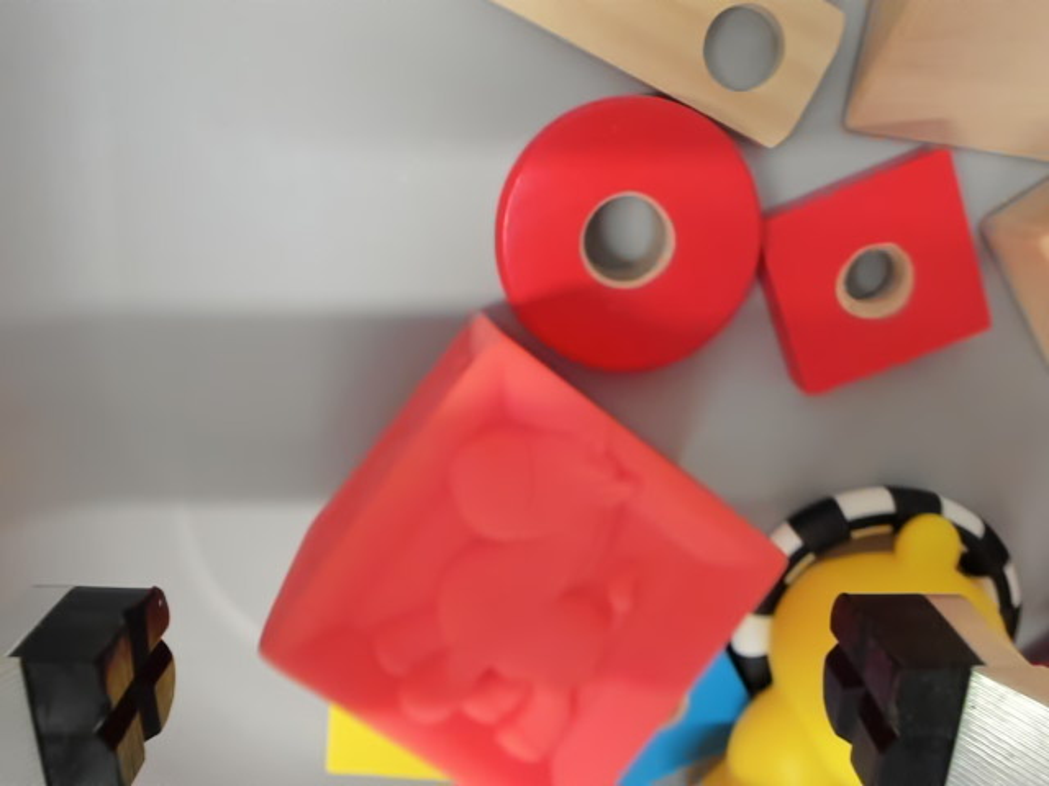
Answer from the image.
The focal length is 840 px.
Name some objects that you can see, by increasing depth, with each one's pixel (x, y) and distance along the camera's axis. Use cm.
1. red soap bar: [512, 587]; 11.6 cm
2. natural wooden block: [954, 72]; 13.7 cm
3. red soap bar: [666, 153]; 13.8 cm
4. wooden plank with hole: [659, 43]; 14.3 cm
5. red soap bar: [912, 208]; 14.7 cm
6. yellow toy figure: [785, 736]; 15.6 cm
7. black and white ring: [830, 523]; 16.5 cm
8. blue flat piece: [718, 698]; 17.4 cm

